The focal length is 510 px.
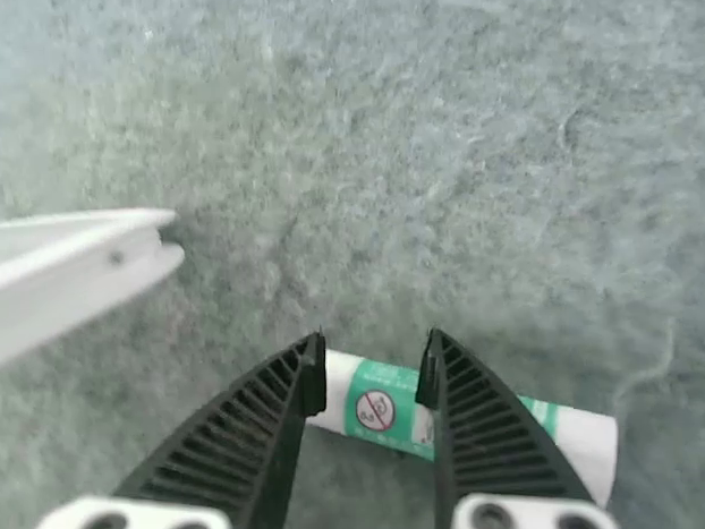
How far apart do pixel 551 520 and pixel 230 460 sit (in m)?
0.056

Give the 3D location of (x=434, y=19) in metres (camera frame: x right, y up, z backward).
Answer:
(0.030, 0.088, -0.184)

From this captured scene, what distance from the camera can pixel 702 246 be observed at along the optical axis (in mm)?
131

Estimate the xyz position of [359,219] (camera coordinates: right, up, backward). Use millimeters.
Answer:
(2, 15, -165)

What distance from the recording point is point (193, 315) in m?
0.177

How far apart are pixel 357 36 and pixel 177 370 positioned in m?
0.137

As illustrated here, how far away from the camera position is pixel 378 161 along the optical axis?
171 mm

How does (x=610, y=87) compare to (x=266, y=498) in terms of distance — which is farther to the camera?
(x=610, y=87)

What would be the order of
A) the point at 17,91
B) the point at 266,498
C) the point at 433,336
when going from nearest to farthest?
the point at 266,498 < the point at 433,336 < the point at 17,91

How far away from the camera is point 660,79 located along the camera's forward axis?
15.0 cm

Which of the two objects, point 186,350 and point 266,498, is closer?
point 266,498

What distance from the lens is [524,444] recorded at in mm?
91

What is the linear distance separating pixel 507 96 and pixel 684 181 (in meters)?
0.057

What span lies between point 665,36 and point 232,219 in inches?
5.93

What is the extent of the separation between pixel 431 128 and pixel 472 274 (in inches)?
2.10

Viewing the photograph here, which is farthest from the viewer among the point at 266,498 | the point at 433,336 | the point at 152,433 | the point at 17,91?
the point at 17,91

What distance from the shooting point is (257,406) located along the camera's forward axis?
4.27 inches

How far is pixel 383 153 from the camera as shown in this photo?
0.562 ft

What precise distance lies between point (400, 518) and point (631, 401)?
0.067 meters

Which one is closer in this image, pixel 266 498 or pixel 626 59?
pixel 266 498

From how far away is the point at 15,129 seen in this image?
9.44 inches

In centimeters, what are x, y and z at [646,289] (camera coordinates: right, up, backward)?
(7.7, -0.7, -13.2)

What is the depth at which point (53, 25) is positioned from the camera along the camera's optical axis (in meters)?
0.261
